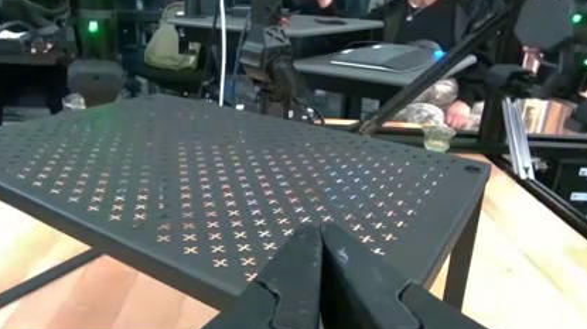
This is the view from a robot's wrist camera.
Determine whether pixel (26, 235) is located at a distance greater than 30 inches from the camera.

No

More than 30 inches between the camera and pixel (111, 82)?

No

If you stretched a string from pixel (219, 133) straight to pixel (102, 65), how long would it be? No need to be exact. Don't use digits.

Eleven inches

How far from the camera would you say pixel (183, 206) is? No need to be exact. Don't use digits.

Nine inches

